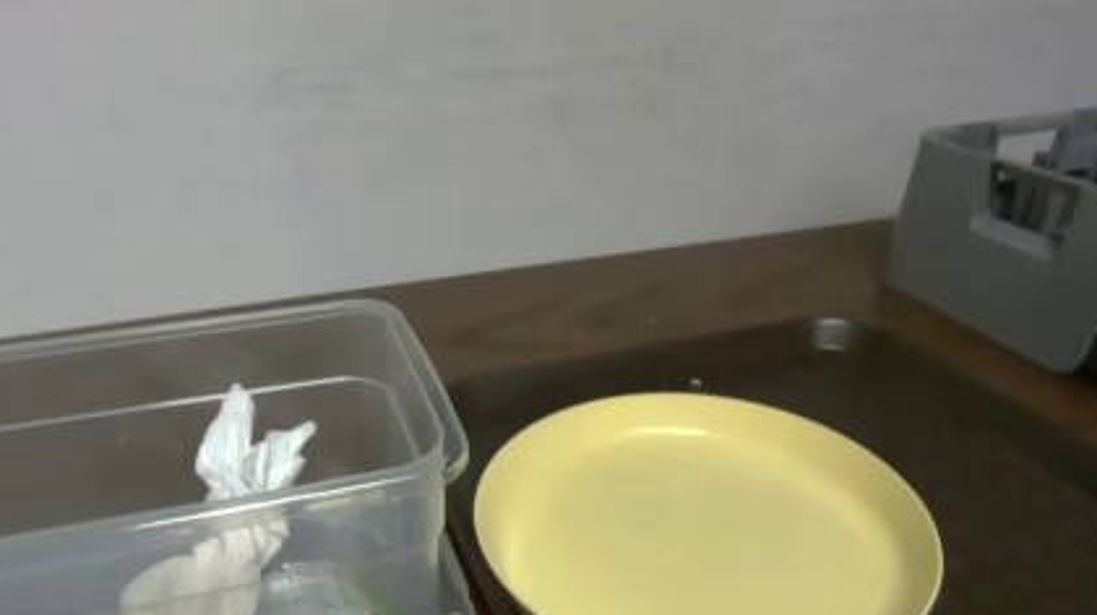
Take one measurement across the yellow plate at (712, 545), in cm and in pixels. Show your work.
True size ≈ 17.9 cm
Opposite edges: (483, 545), (939, 545)
Size in the image = 939 - 483 = 456 px
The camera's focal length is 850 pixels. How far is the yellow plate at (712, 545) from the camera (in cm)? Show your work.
Depth = focal length * true size / size in the image = 850 * 17.9 / 456 = 33.4 cm
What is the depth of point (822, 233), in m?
0.68
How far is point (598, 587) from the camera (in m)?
0.34
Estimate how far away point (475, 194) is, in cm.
59.6
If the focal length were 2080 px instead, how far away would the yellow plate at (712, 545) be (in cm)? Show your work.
Depth = focal length * true size / size in the image = 2080 * 17.9 / 456 = 81.6 cm
